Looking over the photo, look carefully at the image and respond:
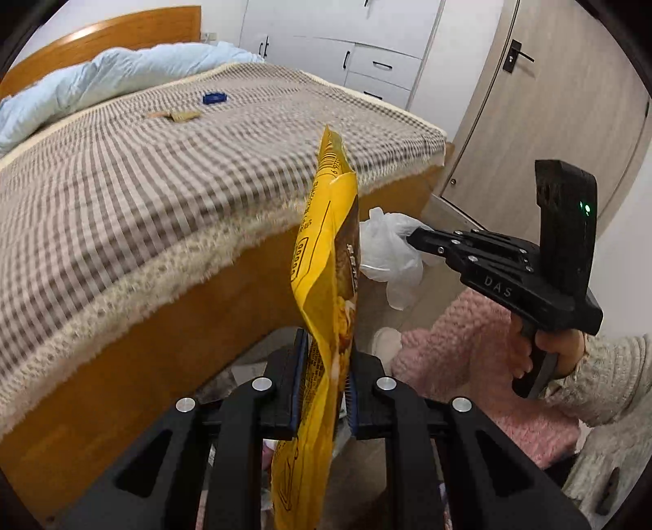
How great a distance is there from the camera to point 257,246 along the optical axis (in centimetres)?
21.8

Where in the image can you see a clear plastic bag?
(386, 252)

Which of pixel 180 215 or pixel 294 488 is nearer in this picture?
pixel 294 488

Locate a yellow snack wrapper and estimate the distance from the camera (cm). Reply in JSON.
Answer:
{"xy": [326, 261], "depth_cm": 9.2}

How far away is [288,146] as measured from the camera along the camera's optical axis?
0.24m

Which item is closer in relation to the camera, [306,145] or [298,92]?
[306,145]

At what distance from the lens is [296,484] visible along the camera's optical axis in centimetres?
7.0

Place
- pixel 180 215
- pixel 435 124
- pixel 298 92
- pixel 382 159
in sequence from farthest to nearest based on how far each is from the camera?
1. pixel 435 124
2. pixel 298 92
3. pixel 382 159
4. pixel 180 215

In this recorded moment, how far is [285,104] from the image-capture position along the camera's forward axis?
0.43 m

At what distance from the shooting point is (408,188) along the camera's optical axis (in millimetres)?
486

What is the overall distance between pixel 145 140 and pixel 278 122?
18.4cm

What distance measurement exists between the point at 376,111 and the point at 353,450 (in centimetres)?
81.0

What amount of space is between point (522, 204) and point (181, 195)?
1.42 metres

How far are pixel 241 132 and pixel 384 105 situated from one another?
0.52 metres

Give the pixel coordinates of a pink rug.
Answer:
(469, 346)

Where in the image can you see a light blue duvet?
(102, 78)

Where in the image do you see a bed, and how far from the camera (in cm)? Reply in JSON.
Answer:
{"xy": [163, 285], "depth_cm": 15.1}

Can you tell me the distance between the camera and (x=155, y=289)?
0.484 ft

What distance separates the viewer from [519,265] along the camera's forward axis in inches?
5.71

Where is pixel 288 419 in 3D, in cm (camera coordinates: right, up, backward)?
(-1.1, -4.6, -6.9)

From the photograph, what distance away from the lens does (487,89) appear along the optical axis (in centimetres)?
75.7

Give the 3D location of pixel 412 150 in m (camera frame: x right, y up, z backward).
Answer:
(0.167, 0.227, -0.402)

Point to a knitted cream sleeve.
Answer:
[611, 378]
